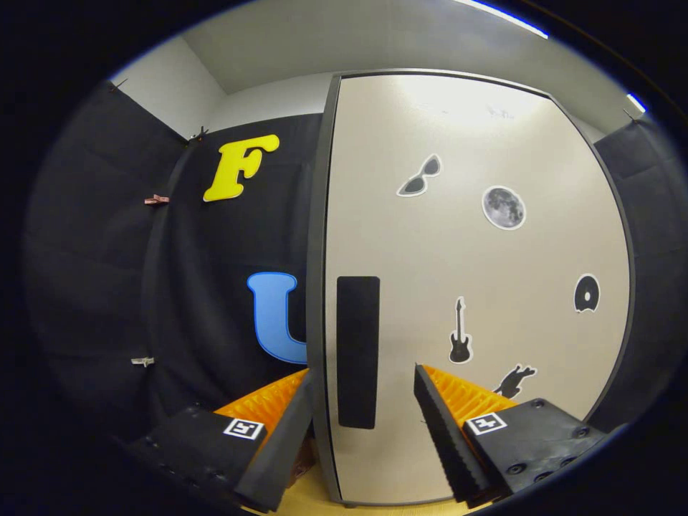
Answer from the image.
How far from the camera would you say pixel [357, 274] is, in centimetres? About 18.0 cm
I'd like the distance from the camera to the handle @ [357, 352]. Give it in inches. About 6.5 in
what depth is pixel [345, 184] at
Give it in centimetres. About 19.8 cm
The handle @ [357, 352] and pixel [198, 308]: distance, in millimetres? About 723 mm
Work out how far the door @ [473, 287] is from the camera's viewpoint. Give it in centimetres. About 16.2 cm
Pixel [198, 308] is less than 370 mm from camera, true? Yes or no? No
